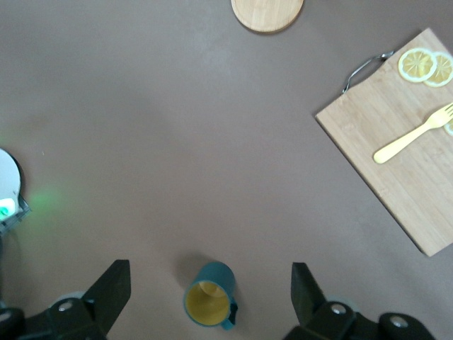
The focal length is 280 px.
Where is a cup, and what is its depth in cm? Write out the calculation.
Pixel: (209, 304)
Endpoints: (207, 327), (216, 262)
Span in the image = √((216 - 207)² + (327 - 262)²) = 66 px
Actual span ≈ 11.4 cm
Distance = focal length × actual span / span in the image = 280 × 11.4 / 66 = 48.4 cm
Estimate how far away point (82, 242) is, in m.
0.59
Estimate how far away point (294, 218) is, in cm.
53.3
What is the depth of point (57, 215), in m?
0.60
